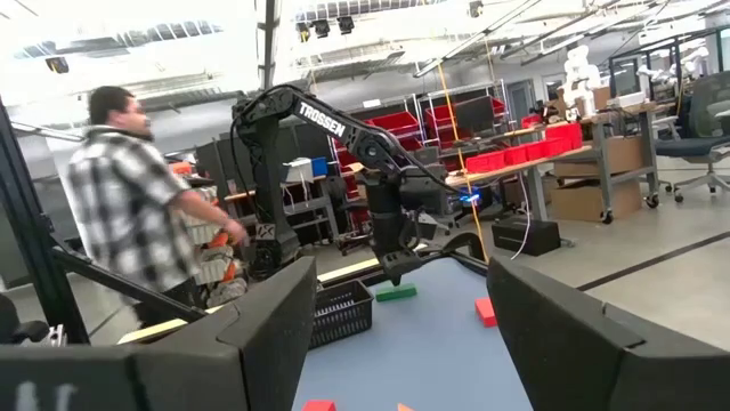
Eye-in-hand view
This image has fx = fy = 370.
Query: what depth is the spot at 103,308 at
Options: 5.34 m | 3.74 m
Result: 3.74 m
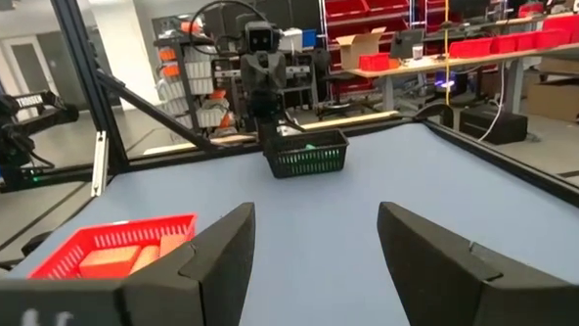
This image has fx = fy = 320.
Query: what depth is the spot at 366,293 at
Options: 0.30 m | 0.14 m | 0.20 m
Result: 0.30 m
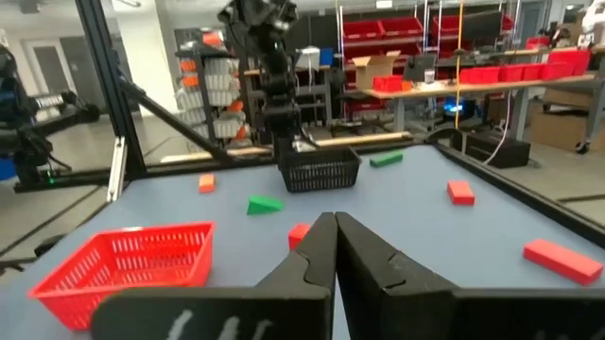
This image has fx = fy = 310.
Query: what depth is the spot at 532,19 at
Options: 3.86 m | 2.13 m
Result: 3.86 m
